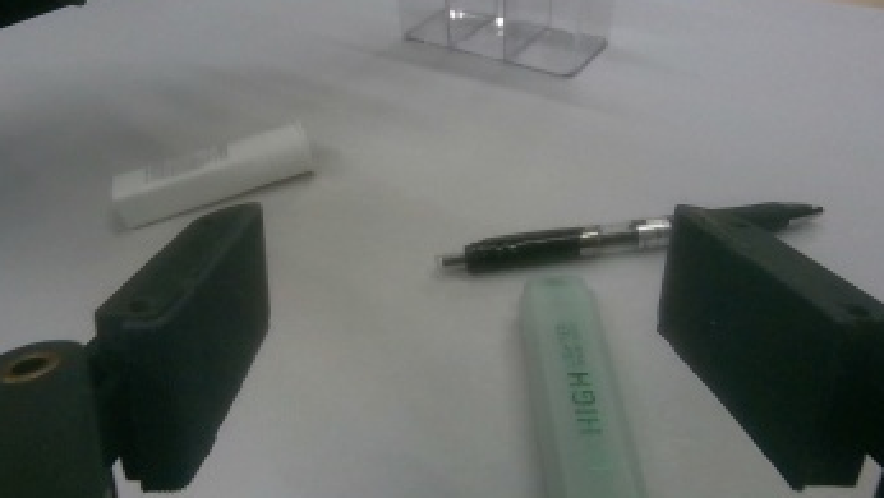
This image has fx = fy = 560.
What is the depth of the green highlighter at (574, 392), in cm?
16.0
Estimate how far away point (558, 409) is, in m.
0.155
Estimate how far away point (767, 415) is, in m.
0.078
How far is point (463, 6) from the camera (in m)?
0.337
